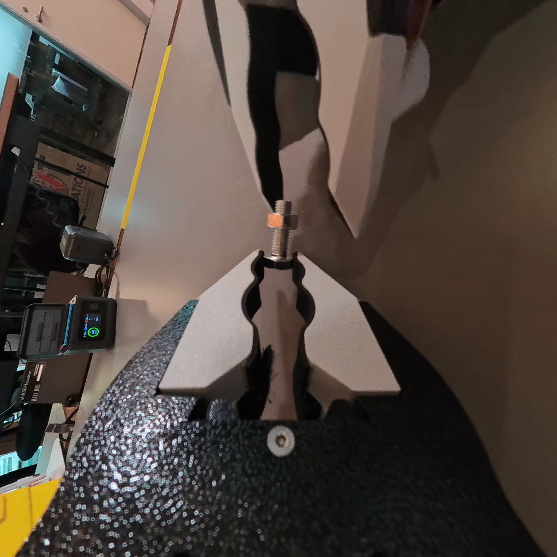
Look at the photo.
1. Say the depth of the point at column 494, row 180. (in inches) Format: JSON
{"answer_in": 3.9}
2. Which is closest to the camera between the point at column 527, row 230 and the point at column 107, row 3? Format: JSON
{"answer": "point at column 527, row 230"}
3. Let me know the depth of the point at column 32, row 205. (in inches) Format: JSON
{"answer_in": 47.0}
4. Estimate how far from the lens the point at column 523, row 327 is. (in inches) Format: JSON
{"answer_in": 3.4}
